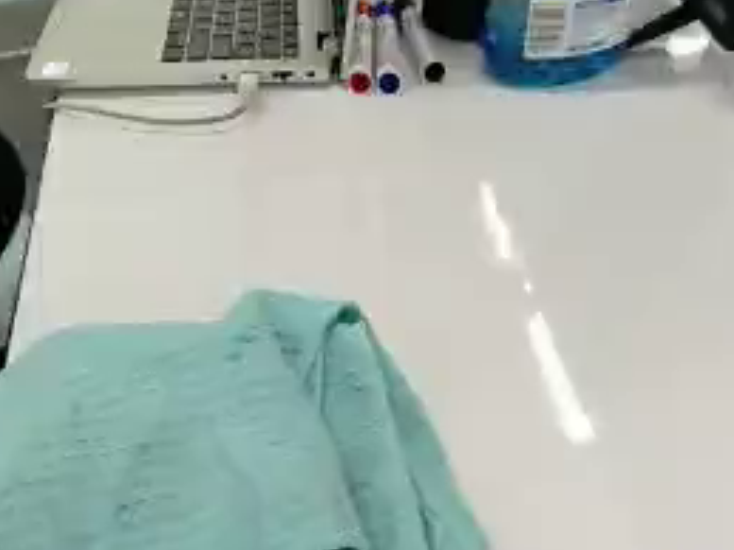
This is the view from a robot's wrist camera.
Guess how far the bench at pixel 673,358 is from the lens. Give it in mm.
348 mm

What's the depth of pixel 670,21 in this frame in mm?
572 mm

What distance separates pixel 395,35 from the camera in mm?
594 mm

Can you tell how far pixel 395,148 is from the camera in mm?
496 mm

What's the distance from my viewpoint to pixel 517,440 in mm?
310 mm

